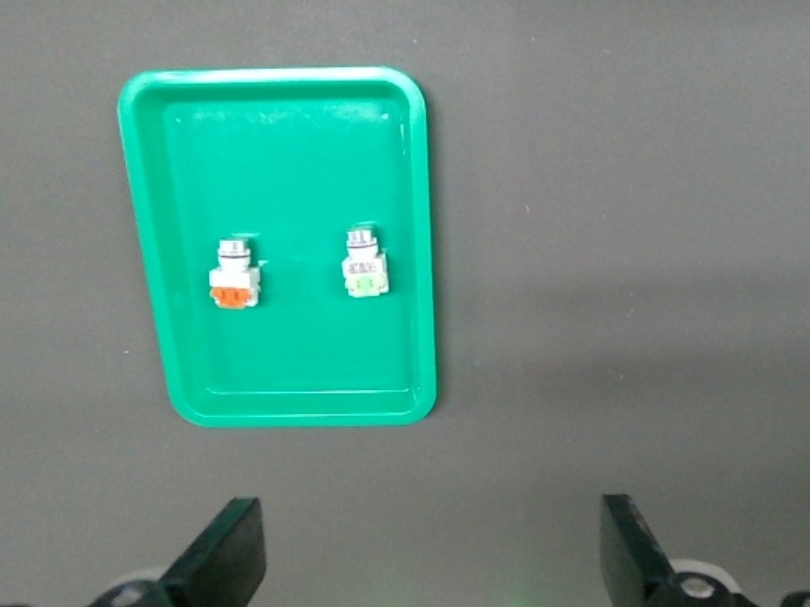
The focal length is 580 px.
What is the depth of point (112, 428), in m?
0.61
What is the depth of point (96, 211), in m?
0.55
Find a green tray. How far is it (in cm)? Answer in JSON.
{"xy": [289, 159], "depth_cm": 53.3}
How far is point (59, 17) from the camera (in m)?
0.50
